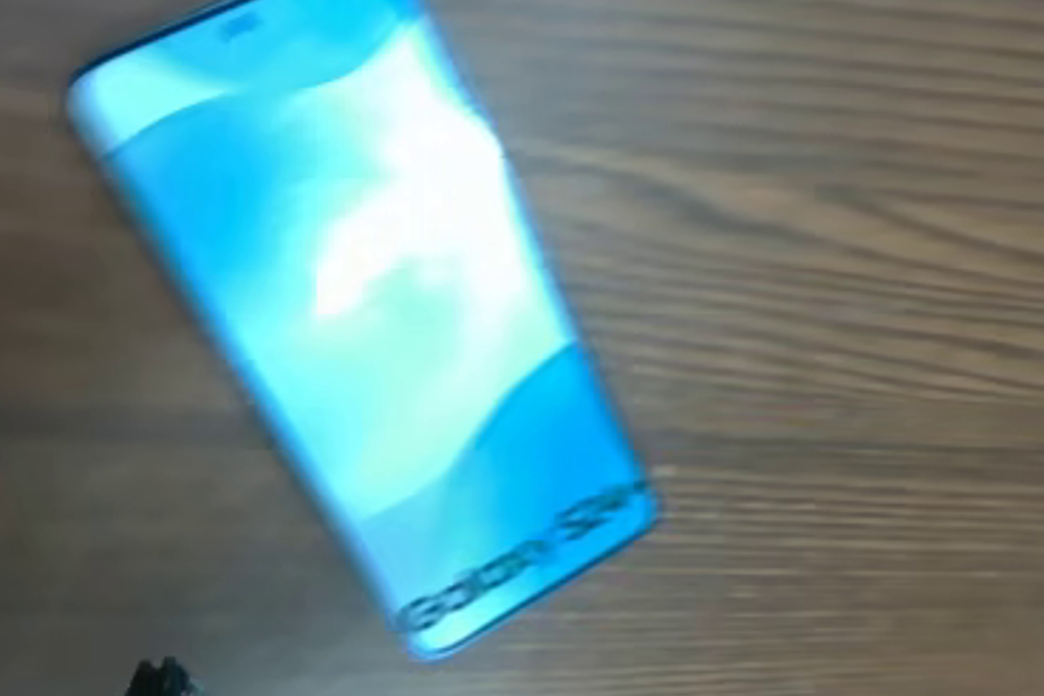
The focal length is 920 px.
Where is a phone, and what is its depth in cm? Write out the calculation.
Location: (284, 128)
Opposite edges: (215, 7), (567, 577)
Size in the image = √((567 − 215)² + (577 − 7)²) = 670 px
Physical size ≈ 15.5 cm
Distance = focal length × physical size / size in the image = 920 × 15.5 / 670 = 21.3 cm
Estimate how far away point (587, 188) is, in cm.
23.6
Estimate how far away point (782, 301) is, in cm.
26.3
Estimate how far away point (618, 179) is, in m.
0.24
